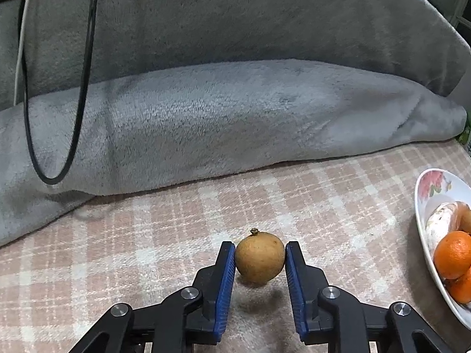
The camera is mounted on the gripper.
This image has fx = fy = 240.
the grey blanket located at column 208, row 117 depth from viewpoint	0.14 metres.
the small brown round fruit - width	0.03 metres.
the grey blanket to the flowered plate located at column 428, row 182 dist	0.21 metres.
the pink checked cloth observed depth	0.13 metres.
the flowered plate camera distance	0.19 metres.
